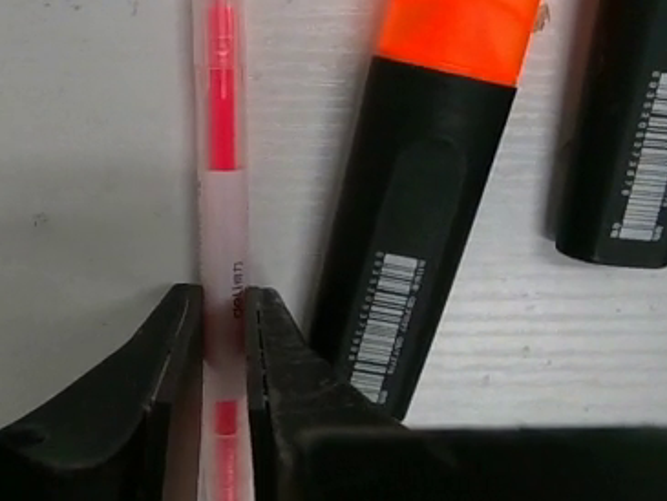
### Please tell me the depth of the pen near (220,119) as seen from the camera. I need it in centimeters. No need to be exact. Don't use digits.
fourteen centimetres

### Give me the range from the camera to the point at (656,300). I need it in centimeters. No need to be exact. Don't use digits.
sixteen centimetres

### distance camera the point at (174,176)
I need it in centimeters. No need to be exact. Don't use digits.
fourteen centimetres

